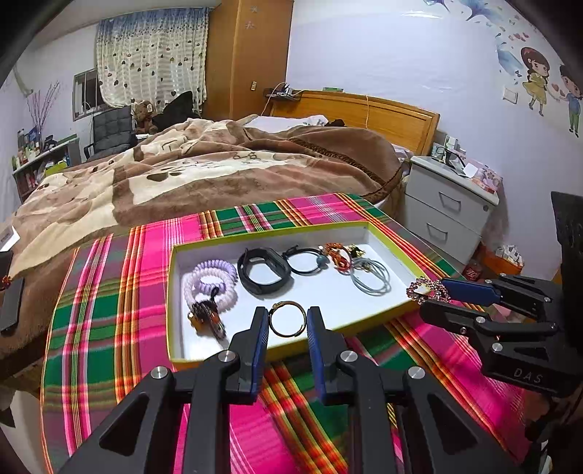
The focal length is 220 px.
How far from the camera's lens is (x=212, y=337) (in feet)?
0.627

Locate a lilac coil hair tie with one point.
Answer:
(211, 281)

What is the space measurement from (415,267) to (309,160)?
0.747 metres

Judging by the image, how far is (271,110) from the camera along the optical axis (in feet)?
5.892

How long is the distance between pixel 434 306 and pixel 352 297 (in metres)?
0.120

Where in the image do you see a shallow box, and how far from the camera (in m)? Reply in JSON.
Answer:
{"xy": [174, 292], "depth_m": 0.206}

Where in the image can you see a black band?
(262, 272)

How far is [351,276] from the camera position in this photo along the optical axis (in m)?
0.270

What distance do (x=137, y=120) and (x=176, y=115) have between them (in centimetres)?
42.6

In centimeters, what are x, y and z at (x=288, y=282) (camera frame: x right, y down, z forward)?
(0.0, 3.2, 25.5)

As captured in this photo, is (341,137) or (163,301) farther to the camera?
(341,137)

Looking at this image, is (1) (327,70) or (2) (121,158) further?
(1) (327,70)

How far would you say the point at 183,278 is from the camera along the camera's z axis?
24.6 centimetres

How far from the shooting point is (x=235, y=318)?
0.211m

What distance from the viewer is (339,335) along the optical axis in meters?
0.094

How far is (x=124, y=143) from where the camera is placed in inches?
59.33

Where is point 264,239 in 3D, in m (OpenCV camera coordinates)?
(-0.031, -0.020, 0.283)

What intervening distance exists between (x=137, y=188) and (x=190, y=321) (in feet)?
1.978

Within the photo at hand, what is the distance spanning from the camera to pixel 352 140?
0.841 meters

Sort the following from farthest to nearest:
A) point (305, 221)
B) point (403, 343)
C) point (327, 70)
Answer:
1. point (327, 70)
2. point (305, 221)
3. point (403, 343)

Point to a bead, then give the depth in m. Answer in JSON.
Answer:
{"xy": [304, 261], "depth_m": 0.287}

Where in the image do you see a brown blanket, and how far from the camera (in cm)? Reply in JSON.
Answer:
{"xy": [204, 172], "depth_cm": 67.2}

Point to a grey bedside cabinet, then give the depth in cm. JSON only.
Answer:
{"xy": [448, 204], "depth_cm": 70.1}
